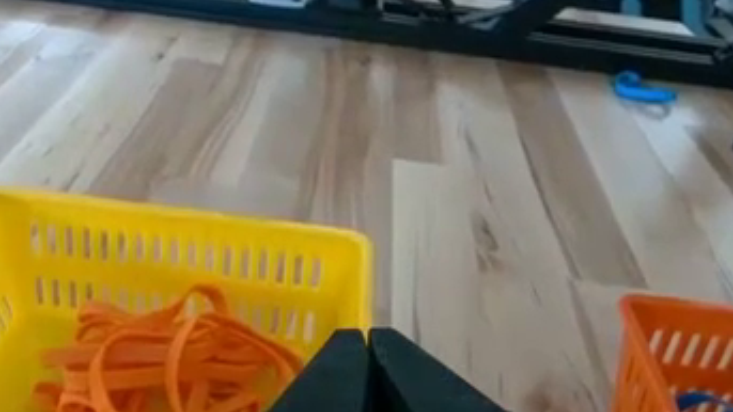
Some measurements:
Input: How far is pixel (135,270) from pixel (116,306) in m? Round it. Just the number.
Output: 0.02
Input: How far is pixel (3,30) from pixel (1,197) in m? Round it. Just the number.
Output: 0.34
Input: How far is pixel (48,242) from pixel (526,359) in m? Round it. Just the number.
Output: 0.21
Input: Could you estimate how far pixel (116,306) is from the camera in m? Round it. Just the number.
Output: 0.27
